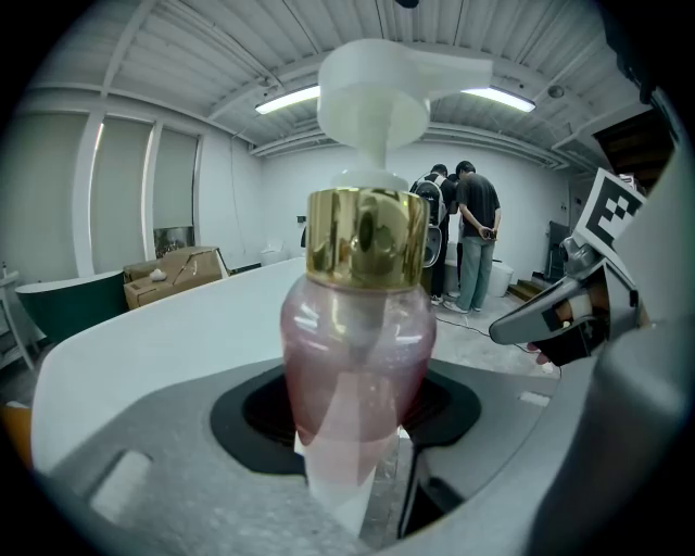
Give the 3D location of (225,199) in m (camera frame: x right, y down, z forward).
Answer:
(-2.196, -1.384, 2.430)

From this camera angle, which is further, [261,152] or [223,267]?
[261,152]

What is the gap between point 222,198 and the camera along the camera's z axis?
2.36 meters

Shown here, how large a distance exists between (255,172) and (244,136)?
796mm

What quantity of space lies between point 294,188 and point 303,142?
912 millimetres

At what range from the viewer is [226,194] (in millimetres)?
2430

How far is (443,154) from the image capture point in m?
2.21

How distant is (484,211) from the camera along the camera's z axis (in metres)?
1.33

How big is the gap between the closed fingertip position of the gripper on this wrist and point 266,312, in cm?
88.1

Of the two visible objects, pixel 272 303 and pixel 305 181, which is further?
pixel 305 181

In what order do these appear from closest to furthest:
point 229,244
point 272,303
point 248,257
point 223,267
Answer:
point 272,303
point 223,267
point 229,244
point 248,257

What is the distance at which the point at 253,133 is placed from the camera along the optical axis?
236.0cm

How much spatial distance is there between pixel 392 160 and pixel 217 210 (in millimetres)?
3178

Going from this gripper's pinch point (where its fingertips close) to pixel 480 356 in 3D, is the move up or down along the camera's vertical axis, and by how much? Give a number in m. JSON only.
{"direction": "down", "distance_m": 0.548}

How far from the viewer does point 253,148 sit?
2.67 m

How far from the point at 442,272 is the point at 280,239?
113.54 inches

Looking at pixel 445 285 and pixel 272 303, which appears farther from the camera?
pixel 445 285

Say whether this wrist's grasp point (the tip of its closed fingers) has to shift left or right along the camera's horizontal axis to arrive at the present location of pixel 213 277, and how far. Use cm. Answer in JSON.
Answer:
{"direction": "left", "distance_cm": 116.0}

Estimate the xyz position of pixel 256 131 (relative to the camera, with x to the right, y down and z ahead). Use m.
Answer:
(-1.772, -2.841, 2.385)

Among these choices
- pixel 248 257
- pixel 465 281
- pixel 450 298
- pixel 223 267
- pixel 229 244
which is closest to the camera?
pixel 223 267

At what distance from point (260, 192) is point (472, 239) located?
392.7 centimetres

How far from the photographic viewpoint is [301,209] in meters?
3.15

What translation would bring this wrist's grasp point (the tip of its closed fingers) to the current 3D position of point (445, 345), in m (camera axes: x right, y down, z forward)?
(0.761, 0.494, 0.998)

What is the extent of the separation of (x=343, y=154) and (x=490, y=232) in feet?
8.99

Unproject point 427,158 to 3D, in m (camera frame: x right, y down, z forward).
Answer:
(1.387, -2.024, 2.309)

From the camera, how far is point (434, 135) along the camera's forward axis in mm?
2074

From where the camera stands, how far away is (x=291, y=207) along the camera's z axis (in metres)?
3.19
